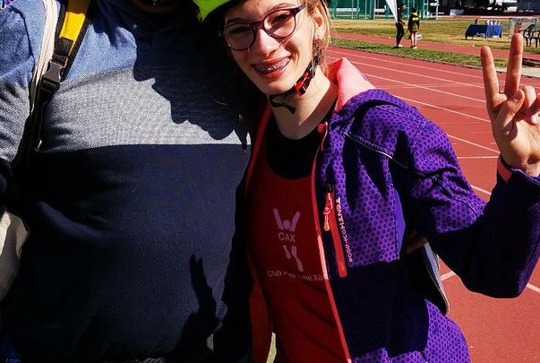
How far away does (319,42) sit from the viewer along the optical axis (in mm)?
1846

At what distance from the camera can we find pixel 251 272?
1.85 meters

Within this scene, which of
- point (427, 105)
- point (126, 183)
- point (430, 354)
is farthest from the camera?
point (427, 105)

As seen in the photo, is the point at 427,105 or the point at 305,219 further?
the point at 427,105

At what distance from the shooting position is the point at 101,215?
4.79 feet

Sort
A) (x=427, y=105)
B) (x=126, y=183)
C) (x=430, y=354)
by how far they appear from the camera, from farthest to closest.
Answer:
1. (x=427, y=105)
2. (x=430, y=354)
3. (x=126, y=183)

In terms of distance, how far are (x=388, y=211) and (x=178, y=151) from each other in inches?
19.9

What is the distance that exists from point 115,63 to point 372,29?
4181cm

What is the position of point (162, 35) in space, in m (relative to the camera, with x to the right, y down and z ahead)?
(-0.27, -0.37, 1.69)

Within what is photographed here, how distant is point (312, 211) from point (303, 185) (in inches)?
2.6

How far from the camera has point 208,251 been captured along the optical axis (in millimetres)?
1584

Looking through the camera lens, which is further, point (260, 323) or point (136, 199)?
point (260, 323)

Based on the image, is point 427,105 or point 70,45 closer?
point 70,45

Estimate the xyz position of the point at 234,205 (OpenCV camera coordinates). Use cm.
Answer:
(-9, 6, 166)

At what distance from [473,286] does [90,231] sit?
32.9 inches

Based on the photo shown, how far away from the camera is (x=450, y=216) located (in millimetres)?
1562

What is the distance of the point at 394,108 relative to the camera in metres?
1.66

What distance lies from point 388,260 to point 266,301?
386 millimetres

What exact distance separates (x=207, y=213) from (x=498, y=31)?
1495 inches

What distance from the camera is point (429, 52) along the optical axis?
26.2 metres

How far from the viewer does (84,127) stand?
146 cm

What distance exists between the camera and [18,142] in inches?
56.6

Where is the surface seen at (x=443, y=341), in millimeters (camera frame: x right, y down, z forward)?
(425, 389, 1801)
